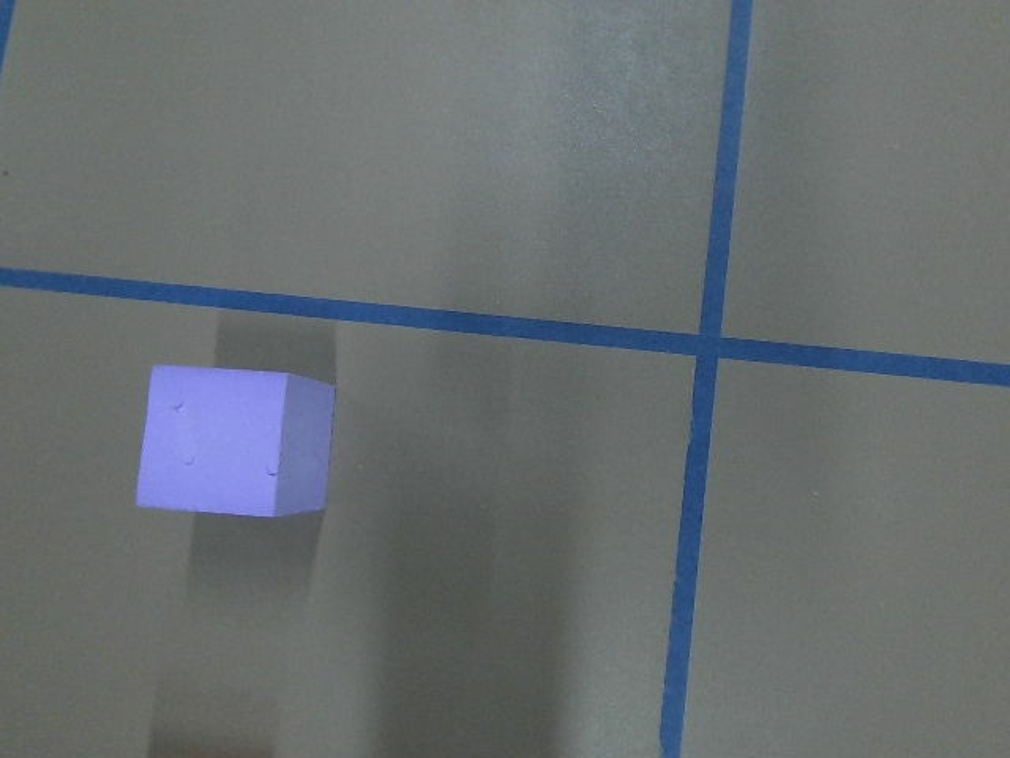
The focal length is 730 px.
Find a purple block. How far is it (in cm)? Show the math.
Location: (237, 441)
Edges: (146, 433), (328, 450)
Span in pixels = √((328 - 146)² + (450 - 433)²) = 183 px
Physical span ≈ 8.0 cm
Depth = focal length × physical span / span in pixels = 730 × 8.0 / 183 = 31.9 cm
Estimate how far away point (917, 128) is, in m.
0.35
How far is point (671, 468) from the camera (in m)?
0.35
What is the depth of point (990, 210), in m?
0.34
